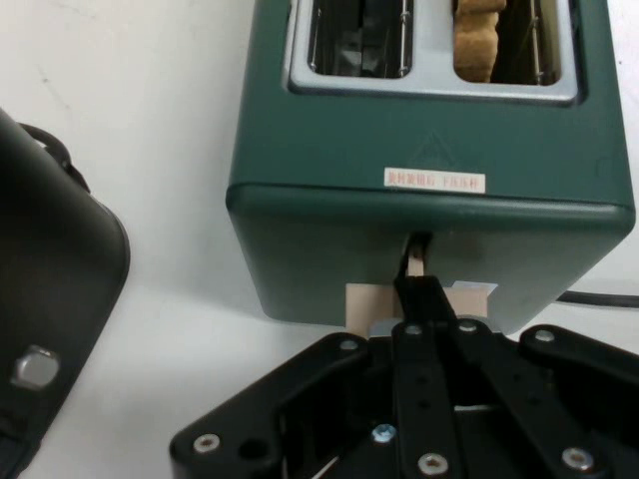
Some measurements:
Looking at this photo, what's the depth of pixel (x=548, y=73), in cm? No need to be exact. 21 cm
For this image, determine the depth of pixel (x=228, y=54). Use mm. 406 mm
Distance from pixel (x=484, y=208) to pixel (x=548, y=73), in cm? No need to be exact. 6 cm
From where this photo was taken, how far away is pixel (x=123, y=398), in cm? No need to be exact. 32 cm
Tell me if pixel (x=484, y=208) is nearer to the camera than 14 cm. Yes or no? No
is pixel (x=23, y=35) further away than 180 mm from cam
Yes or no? Yes
